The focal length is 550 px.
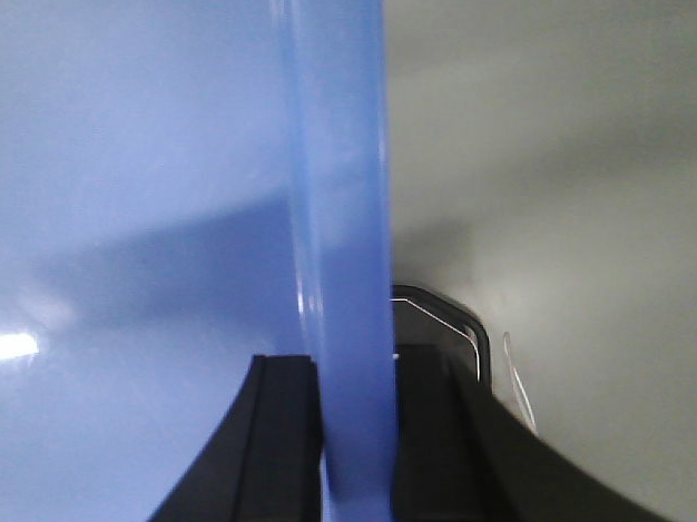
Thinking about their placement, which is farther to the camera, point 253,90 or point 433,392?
point 253,90

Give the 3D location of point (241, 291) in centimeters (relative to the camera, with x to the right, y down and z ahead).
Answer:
(-3.2, 0.9, 16.3)

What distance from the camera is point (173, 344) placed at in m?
0.166

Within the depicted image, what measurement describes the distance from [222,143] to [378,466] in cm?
9.4

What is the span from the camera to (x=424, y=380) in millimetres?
101

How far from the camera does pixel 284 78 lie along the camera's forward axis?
0.500 feet

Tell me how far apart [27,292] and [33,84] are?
5.8 cm

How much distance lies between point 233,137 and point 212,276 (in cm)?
4.1

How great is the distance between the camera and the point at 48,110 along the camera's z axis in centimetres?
14.6

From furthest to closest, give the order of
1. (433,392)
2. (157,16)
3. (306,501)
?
1. (157,16)
2. (433,392)
3. (306,501)

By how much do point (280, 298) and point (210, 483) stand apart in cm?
8.6

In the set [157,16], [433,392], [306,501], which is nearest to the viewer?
[306,501]

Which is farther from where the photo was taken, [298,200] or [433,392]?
[298,200]

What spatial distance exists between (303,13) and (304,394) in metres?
0.065

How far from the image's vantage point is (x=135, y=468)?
0.576ft

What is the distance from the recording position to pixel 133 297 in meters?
0.161

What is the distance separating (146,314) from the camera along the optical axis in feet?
0.535

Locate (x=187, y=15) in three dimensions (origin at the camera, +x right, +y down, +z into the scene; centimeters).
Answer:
(-4.4, -6.7, 14.9)

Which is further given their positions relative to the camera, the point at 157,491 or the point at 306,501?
the point at 157,491

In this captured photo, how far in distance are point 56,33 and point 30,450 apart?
0.123 m

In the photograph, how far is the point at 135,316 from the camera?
0.535 feet

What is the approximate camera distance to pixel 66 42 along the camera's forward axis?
0.478ft

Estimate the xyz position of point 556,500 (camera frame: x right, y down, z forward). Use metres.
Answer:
(0.025, 0.029, 0.069)
